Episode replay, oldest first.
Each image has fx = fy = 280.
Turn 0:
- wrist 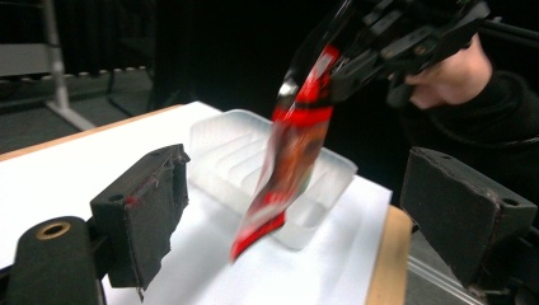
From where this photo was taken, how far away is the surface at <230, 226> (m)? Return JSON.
{"estimate_m": 0.376}
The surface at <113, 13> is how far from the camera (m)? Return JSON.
{"estimate_m": 2.101}
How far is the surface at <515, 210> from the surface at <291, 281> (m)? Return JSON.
{"estimate_m": 0.302}
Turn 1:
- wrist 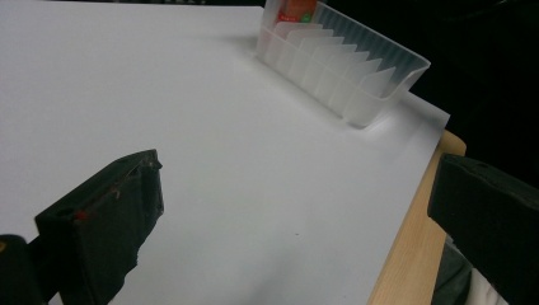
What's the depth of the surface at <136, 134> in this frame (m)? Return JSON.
{"estimate_m": 0.234}
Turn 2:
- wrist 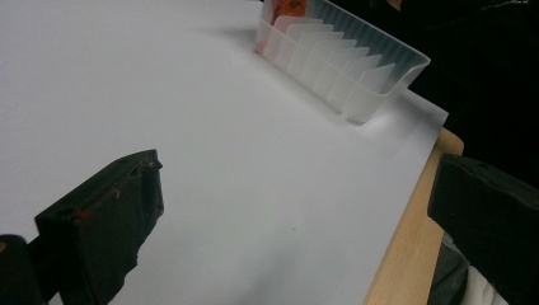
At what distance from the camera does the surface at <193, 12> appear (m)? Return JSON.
{"estimate_m": 0.474}
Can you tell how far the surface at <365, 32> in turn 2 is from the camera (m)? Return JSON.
{"estimate_m": 0.437}
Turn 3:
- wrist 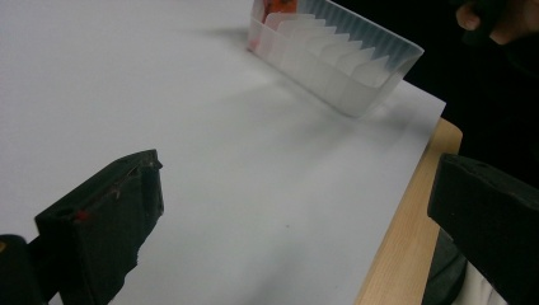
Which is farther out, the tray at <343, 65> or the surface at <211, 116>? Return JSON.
{"estimate": "tray at <343, 65>"}
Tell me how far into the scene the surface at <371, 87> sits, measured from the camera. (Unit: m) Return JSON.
{"estimate_m": 0.339}
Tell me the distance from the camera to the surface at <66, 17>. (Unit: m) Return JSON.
{"estimate_m": 0.343}
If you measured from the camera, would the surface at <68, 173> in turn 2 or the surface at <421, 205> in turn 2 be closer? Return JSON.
{"estimate": "surface at <68, 173> in turn 2"}
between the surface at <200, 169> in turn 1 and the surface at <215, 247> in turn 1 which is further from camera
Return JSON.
{"estimate": "surface at <200, 169> in turn 1"}
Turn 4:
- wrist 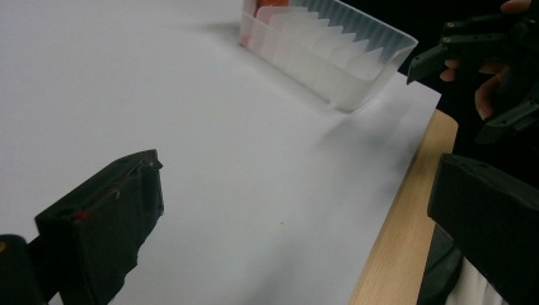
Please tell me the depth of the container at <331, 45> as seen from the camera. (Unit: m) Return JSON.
{"estimate_m": 0.331}
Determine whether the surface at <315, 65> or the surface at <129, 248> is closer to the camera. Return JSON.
{"estimate": "surface at <129, 248>"}
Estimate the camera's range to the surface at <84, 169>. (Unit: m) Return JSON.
{"estimate_m": 0.192}
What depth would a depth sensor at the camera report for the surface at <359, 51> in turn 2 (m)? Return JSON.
{"estimate_m": 0.441}
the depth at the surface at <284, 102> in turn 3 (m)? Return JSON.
{"estimate_m": 0.346}
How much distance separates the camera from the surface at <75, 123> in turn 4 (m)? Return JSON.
{"estimate_m": 0.220}
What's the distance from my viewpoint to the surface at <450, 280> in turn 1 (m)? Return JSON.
{"estimate_m": 0.256}
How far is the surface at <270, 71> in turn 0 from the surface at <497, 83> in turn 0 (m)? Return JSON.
{"estimate_m": 1.019}
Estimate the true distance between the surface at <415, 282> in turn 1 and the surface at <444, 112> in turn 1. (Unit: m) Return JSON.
{"estimate_m": 0.419}
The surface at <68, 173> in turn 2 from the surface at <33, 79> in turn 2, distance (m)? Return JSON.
{"estimate_m": 0.113}
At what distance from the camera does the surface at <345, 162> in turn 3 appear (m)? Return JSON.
{"estimate_m": 0.291}
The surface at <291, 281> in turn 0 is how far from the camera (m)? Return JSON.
{"estimate_m": 0.327}
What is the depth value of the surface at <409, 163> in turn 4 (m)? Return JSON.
{"estimate_m": 0.320}
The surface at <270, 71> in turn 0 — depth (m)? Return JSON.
{"estimate_m": 1.218}
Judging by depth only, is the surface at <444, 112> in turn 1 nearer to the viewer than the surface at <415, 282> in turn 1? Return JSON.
{"estimate": false}
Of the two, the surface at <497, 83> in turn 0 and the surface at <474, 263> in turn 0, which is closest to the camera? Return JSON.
{"estimate": "surface at <474, 263> in turn 0"}
